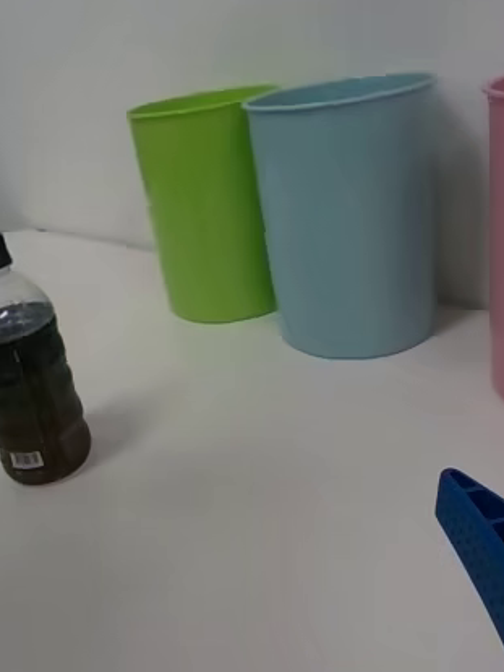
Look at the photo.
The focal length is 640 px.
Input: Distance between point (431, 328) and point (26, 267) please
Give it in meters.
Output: 0.635 m
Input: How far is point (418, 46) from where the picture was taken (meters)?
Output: 0.565 m
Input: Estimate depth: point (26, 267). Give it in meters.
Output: 0.958 m
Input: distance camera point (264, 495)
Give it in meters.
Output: 0.424 m
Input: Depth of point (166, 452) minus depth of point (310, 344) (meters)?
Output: -0.101 m
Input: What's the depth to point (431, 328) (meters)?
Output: 0.594 m
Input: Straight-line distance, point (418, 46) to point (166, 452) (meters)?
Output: 0.412 m
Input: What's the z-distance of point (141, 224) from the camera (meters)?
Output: 0.931 m
